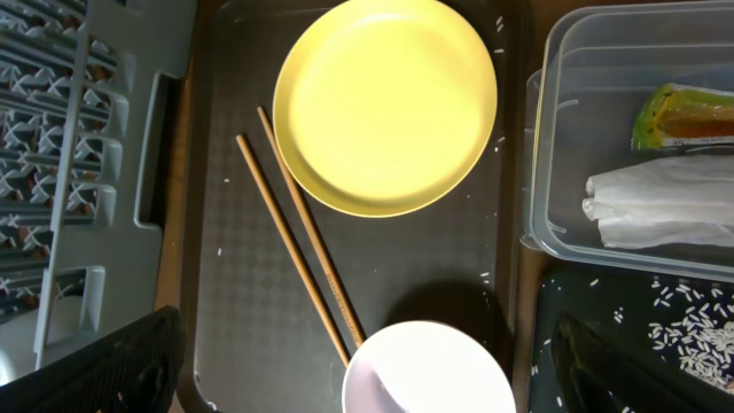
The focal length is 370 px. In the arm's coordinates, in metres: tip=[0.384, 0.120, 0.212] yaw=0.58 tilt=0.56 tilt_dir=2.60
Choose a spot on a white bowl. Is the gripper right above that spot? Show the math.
White bowl: pixel (421, 371)
Spot straight below the gripper: (433, 266)
Gap right in the image ≈ -0.009 m
Gap up in the image ≈ -0.084 m
Image right, in the arm's axes = (cos(yaw), sin(yaw)) = (cos(0.58), sin(0.58)) = (0.836, 0.548)
Image up, in the arm's axes = (-sin(yaw), cos(yaw)) = (-0.548, 0.836)
Move = gap right · image right + gap up · image up = -0.009 · (0.836, 0.548) + (-0.084) · (-0.548, 0.836) = (0.039, -0.075) m
Goal = tip + move = (0.384, 0.120) + (0.039, -0.075) = (0.423, 0.045) m
Length of the move = √(0.039² + (-0.075)²) = 0.085 m
Lined up (within 0.02 m)? 0.085 ≥ 0.02, so no
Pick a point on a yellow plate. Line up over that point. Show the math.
Yellow plate: pixel (385, 103)
Spot straight below the gripper: (433, 266)
Gap right in the image ≈ -0.039 m
Gap up in the image ≈ 0.137 m
Image right, in the arm's axes = (cos(yaw), sin(yaw)) = (cos(0.58), sin(0.58)) = (0.836, 0.548)
Image up, in the arm's axes = (-sin(yaw), cos(yaw)) = (-0.548, 0.836)
Move = gap right · image right + gap up · image up = -0.039 · (0.836, 0.548) + 0.137 · (-0.548, 0.836) = (-0.108, 0.093) m
Goal = tip + move = (0.384, 0.120) + (-0.108, 0.093) = (0.276, 0.213) m
Length of the move = √((-0.108)² + 0.093²) = 0.143 m
Lined up already (within 0.02 m)? 0.143 ≥ 0.02, so no
